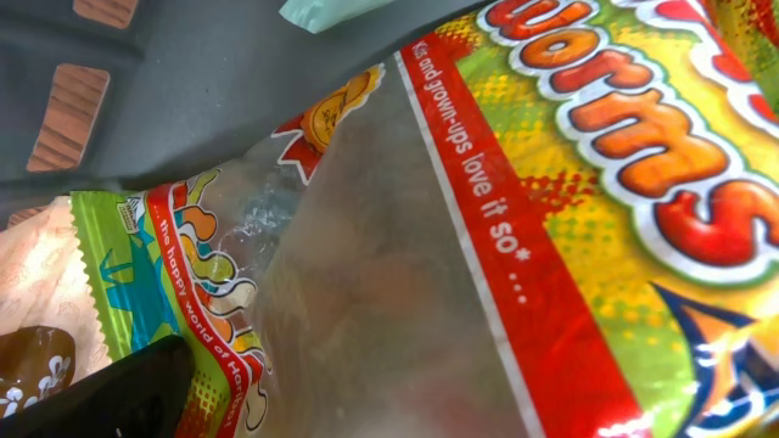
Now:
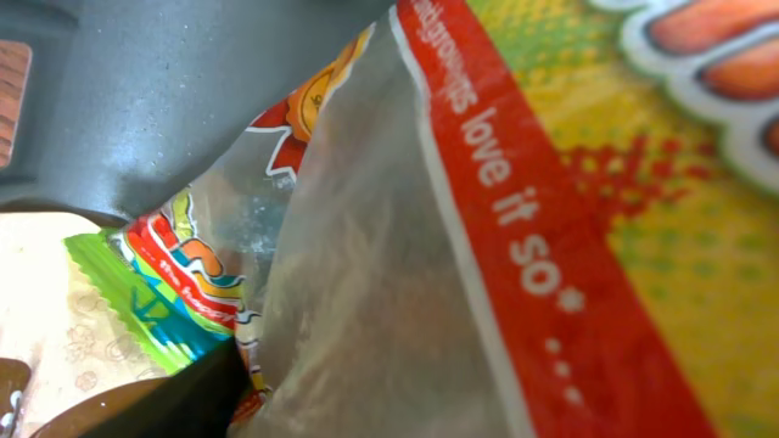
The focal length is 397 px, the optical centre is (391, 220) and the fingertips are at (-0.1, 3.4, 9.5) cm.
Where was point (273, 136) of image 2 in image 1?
[287, 137]
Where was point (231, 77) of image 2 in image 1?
[257, 99]
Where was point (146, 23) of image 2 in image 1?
[193, 56]
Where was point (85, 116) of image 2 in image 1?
[139, 127]
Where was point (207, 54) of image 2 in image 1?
[235, 81]
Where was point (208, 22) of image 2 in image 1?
[242, 57]
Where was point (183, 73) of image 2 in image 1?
[219, 95]
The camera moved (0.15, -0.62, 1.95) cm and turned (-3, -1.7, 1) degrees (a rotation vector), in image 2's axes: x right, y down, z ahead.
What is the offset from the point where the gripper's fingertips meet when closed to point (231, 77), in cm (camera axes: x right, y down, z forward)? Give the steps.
Same point in image 1: (257, 99)
Lens distortion: small
Corrected for the turn = (257, 99) rotated by (3, 1.7, -1) degrees = (266, 79)
Parallax in x = 266 - 231 = 35 px
Pixels from centre = 266 - 391 = -125 px
Depth = (focal length · move right - pixels from centre · move ahead) / parallax = (397 · 0.15 - (-125) · 1.95) / 35 = (59.55 - (-243.75)) / 35 = 303.3 / 35 = 8.7 cm
Right of the camera = (x - centre x) · depth / focal length = (231 - 391) · 8.7 / 397 = -3.5 cm
Down from the camera = (y - centre y) · depth / focal length = (77 - 220) · 8.7 / 397 = -3.1 cm
From the fingertips = (right, down, depth) - fingertips = (-3.5, -3.1, 8.7) - (-0.1, 3.4, 9.5) = (-3.4, -6.5, -0.8) cm
Would the fingertips close on that exact spot? no
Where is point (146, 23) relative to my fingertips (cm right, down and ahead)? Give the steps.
Same point in image 1: (193, 56)
Lens distortion: small
Corrected for the turn = (193, 56) rotated by (3, 1.7, -1) degrees = (200, 37)
Parallax in x = 200 - 146 = 54 px
Pixels from centre = 200 - 391 = -191 px
Depth = (focal length · move right - pixels from centre · move ahead) / parallax = (397 · 0.15 - (-191) · 1.95) / 54 = (59.55 - (-372.45)) / 54 = 432 / 54 = 8.0 cm
Right of the camera = (x - centre x) · depth / focal length = (146 - 391) · 8.0 / 397 = -4.9 cm
Down from the camera = (y - centre y) · depth / focal length = (23 - 220) · 8.0 / 397 = -4.0 cm
From the fingertips = (right, down, depth) - fingertips = (-4.9, -4.0, 8.0) - (-0.1, 3.4, 9.5) = (-4.8, -7.4, -1.5) cm
Would the fingertips close on that exact spot? no
